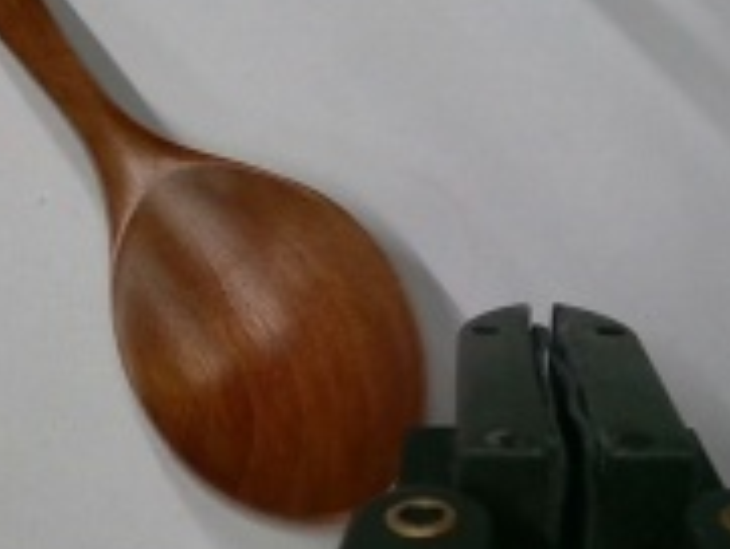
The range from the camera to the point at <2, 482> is 5.5 inches.
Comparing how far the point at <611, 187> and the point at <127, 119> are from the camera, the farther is the point at <127, 119>.
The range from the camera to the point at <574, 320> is 3.6 inches.
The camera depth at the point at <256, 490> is 4.8 inches.
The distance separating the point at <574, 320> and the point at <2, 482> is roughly 3.7 inches.
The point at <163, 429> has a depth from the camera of 5.3 inches.
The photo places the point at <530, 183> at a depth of 5.7 inches.
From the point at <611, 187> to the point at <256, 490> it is 2.9 inches.
